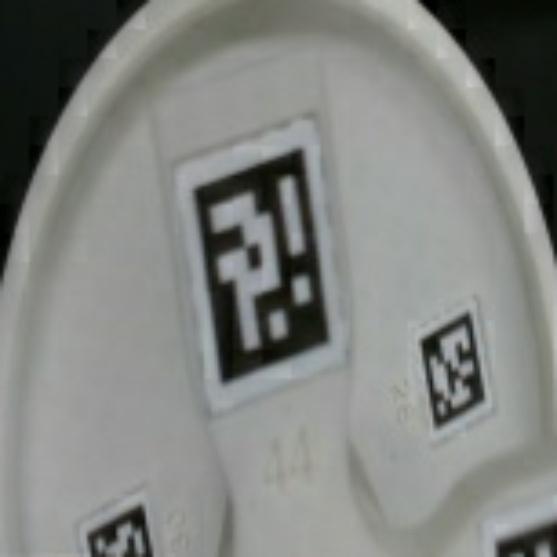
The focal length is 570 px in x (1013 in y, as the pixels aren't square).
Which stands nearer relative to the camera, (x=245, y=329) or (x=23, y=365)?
(x=245, y=329)

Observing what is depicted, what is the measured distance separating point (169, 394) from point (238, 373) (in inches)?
4.49

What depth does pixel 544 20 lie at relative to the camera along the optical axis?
20.9cm

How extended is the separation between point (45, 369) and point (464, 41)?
0.527ft

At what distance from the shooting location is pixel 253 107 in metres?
0.099

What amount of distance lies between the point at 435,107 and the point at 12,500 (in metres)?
0.163

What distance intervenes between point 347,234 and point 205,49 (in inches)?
2.41

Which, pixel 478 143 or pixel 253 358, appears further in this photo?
pixel 478 143

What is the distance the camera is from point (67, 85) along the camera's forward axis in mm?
208

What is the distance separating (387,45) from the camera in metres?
0.204

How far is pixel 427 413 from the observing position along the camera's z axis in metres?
0.210

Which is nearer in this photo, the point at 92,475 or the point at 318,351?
the point at 318,351

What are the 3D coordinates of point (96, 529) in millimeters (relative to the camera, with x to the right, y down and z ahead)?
(-64, 50, 208)

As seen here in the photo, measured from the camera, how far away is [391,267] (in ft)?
0.683

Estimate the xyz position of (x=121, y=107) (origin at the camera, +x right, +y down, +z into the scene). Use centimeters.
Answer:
(-5.1, -3.2, 19.6)

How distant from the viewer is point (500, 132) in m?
0.200

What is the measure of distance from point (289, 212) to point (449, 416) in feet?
0.431

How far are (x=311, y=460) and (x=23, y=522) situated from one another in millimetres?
136

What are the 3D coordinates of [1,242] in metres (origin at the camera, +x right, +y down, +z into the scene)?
(-0.095, -0.007, 0.209)

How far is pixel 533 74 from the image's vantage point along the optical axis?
210mm

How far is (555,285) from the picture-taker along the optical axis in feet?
0.654
